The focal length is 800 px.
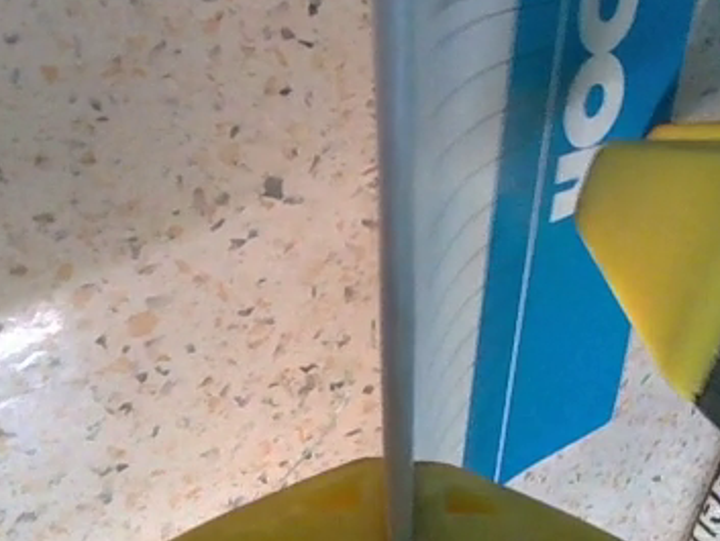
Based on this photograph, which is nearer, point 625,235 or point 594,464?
point 625,235

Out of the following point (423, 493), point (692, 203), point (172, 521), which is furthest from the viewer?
point (172, 521)

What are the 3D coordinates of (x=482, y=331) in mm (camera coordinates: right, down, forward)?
(24, 12, 156)

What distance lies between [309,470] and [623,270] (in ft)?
0.223

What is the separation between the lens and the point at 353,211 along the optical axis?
129 mm

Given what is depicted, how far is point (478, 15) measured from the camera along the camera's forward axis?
12.4 centimetres

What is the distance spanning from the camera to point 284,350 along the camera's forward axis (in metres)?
0.133

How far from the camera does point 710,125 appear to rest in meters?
0.160

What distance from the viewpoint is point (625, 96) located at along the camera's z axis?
155mm

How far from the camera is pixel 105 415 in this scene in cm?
11.9

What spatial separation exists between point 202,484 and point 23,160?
6.3 cm

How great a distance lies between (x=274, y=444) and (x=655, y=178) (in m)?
0.077

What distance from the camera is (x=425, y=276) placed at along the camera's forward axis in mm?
138

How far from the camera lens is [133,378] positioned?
0.119m

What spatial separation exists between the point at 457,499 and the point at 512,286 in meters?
0.080

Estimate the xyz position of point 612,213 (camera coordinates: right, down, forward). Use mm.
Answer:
(39, -9, 120)

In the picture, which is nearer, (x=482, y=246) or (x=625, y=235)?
(x=625, y=235)

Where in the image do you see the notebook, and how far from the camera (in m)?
(553,90), 0.141 m
